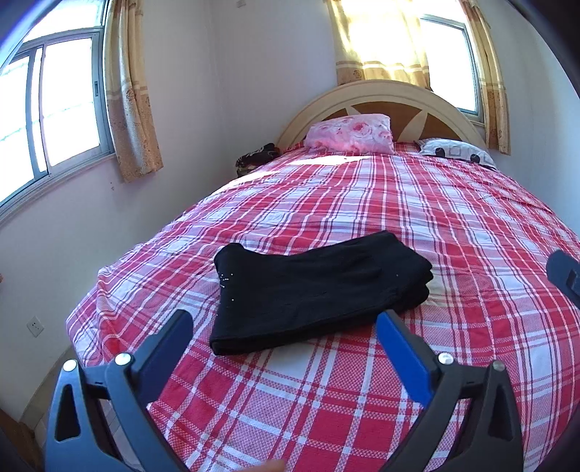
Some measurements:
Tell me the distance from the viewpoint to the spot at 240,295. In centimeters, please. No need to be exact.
Somewhere near 25cm.

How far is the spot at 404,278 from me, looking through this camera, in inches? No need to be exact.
The depth is 9in.

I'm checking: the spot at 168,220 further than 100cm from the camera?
Yes.

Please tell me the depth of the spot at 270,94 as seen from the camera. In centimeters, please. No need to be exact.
161cm from the camera.

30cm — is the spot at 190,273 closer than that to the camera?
No.

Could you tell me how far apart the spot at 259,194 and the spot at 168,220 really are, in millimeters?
About 1056mm apart.

